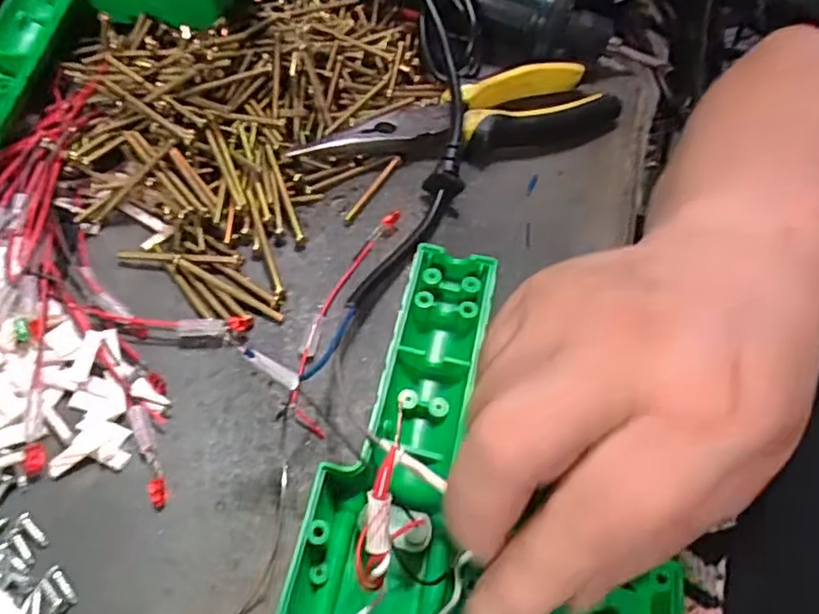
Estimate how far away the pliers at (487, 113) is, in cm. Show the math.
Edges: (287, 157), (613, 96)
Physical size parallel to the image plane ≈ 18.2 cm
Apparent size = sqrt((613 - 287)^2 + (157 - 96)^2) = 332 px
Focal length ≈ 630 px
Depth = focal length * physical size / apparent size = 630 * 18.2 / 332 = 34.5 cm
